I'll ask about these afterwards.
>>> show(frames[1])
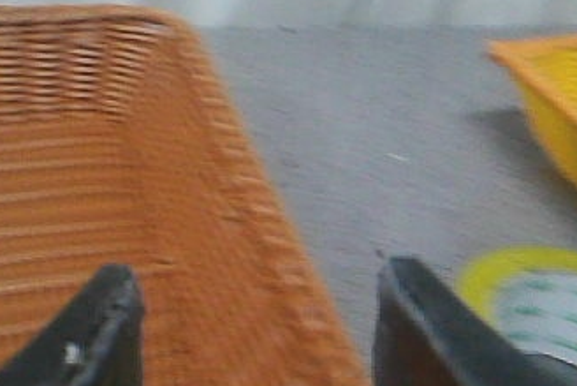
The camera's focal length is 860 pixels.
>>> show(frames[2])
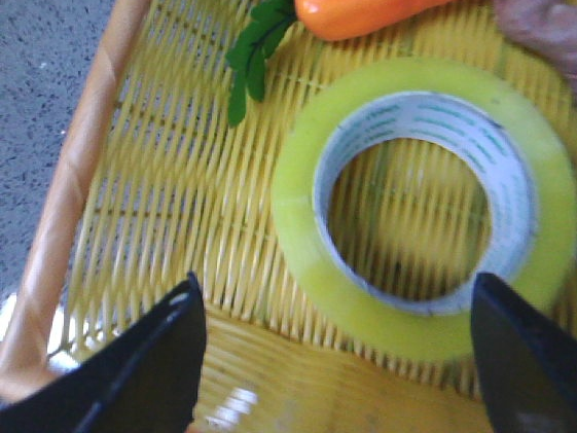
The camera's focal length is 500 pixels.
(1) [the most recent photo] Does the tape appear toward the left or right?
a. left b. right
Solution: b. right
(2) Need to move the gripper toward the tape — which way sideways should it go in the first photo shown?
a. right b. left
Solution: a. right
